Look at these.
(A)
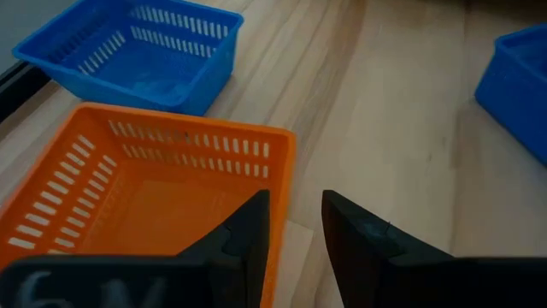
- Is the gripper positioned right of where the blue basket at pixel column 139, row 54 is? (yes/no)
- Yes
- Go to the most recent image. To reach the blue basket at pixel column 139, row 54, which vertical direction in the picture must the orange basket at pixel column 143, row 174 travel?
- Up
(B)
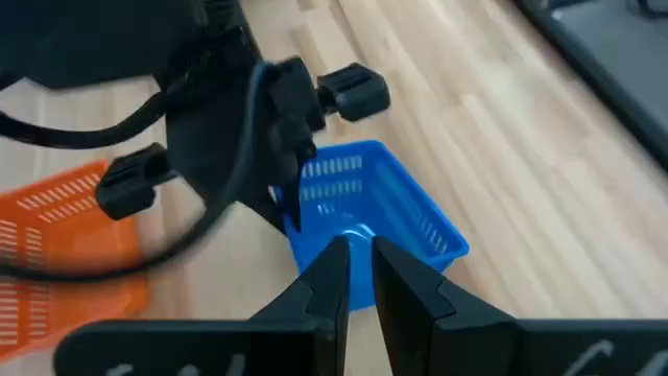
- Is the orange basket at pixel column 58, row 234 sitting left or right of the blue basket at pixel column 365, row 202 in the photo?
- Left
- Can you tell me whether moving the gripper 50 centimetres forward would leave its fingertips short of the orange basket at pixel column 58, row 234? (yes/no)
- No
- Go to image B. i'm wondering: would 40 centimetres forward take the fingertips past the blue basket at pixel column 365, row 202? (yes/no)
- Yes
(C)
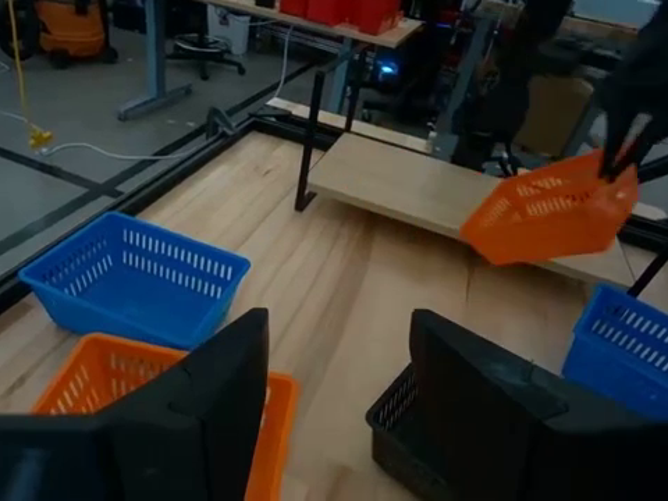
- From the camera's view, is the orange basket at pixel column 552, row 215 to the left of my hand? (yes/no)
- No
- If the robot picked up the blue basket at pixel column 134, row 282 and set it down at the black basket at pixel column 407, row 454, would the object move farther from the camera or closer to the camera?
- Closer
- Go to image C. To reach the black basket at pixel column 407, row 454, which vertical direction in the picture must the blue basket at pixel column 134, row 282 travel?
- Down
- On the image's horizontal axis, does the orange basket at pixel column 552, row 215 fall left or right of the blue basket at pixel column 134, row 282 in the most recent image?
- Right
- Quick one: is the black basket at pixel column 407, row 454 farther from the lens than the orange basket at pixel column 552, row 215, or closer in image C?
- Closer
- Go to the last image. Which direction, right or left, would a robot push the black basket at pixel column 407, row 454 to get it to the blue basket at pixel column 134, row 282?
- Left
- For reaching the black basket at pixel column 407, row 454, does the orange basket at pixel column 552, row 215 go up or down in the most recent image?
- Down
